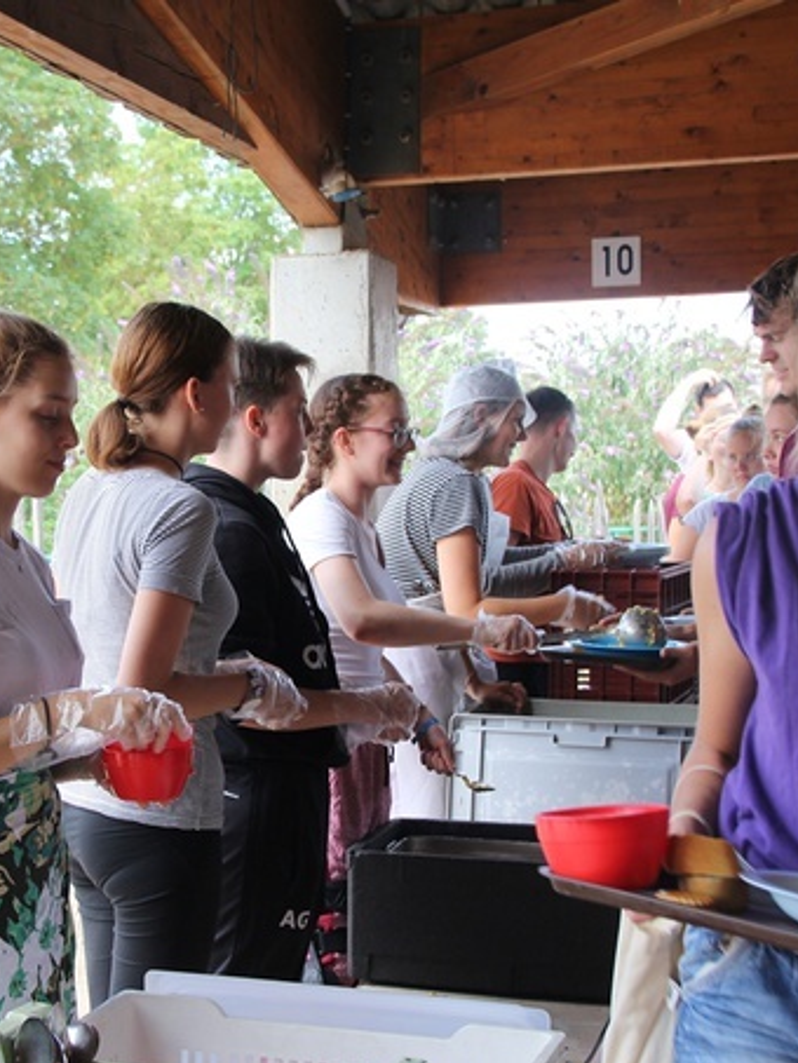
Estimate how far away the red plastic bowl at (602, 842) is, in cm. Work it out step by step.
Edge pixels: (540, 847), (668, 847)
True span ≈ 12.4 cm
Span in pixels = 668 - 540 = 128 px
Focal length ≈ 1470 px
Distance = focal length * true span / span in pixels = 1470 * 12.4 / 128 = 142.4 cm
